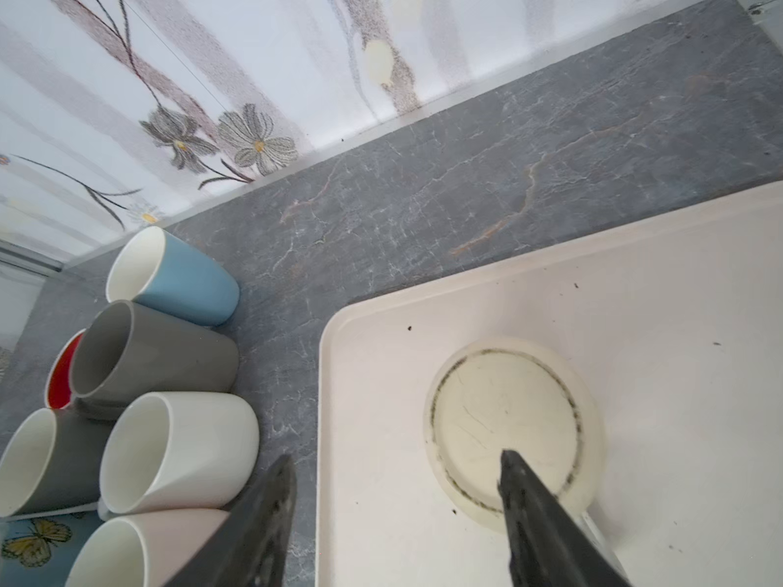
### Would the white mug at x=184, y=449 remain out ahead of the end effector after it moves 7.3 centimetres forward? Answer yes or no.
yes

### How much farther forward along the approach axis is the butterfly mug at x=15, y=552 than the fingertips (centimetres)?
7.8 centimetres in the pointing direction.

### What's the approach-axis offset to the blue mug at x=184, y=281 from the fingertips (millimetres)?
Still 243 millimetres.

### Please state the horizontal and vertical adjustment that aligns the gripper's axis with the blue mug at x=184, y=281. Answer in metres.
The alignment correction needed for the blue mug at x=184, y=281 in the gripper's frame is 0.212 metres to the left and 0.062 metres down.

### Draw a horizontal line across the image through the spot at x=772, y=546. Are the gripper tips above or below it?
In the image, the gripper tips are above the spot at x=772, y=546.

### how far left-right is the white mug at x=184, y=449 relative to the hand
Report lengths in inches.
That's 6.3 inches to the left.

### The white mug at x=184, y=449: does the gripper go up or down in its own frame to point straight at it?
In the gripper frame, the vertical direction toward the white mug at x=184, y=449 is down.

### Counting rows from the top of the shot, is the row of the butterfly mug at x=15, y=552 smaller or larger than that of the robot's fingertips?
The row number is larger for the butterfly mug at x=15, y=552.

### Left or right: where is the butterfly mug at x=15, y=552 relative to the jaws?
Looks like left.

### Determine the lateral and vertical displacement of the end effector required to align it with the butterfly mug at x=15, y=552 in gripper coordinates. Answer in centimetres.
Shift 27.9 centimetres to the left and 18.9 centimetres down.

